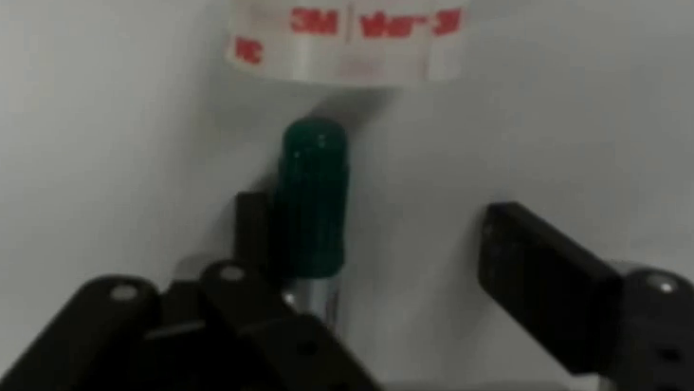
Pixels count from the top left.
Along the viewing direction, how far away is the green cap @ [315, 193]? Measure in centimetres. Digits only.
15.5

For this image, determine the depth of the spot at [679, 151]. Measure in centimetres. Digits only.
17.3

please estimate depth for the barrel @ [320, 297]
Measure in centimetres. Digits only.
16.2

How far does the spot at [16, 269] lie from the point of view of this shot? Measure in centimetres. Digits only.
17.8

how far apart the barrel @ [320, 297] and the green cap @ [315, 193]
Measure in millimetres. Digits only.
25

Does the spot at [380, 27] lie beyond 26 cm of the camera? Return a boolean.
false

